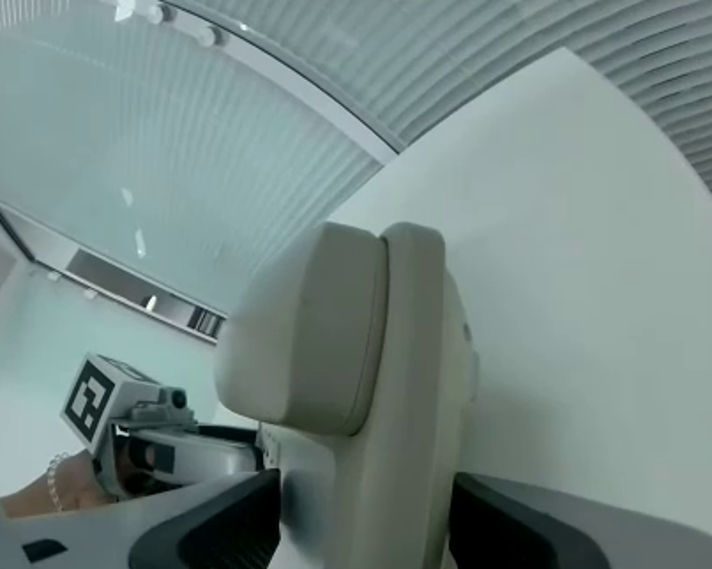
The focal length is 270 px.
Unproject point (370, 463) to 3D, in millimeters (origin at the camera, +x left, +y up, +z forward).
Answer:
(-3, -43, 55)

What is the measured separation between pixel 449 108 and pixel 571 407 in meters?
0.423

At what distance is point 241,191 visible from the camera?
1.911 ft

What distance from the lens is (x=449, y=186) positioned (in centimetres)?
24.9

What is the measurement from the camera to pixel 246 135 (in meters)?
0.468

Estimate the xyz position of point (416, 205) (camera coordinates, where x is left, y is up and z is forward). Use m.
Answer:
(-0.064, 0.086, 0.286)

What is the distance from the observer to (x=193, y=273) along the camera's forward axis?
2.938 ft

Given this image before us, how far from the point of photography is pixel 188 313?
1.863 m

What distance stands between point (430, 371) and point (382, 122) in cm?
45.0

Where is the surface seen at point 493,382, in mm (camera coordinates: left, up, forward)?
(-73, -49, 124)

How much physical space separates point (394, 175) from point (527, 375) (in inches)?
12.97

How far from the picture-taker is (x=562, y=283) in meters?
0.117

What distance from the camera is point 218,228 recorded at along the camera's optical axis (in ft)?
2.284

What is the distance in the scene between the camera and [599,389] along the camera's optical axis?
80 millimetres

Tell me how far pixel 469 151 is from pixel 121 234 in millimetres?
1061

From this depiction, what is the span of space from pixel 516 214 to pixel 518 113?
4.96 inches

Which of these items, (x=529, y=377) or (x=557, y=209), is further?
(x=557, y=209)

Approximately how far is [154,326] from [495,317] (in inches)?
83.42

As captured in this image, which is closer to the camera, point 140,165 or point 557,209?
point 557,209

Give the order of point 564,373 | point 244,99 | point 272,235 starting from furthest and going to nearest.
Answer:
point 272,235, point 244,99, point 564,373

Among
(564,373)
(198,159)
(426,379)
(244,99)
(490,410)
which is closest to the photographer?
(426,379)

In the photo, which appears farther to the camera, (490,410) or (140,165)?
(140,165)

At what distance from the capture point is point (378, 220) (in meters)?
0.345
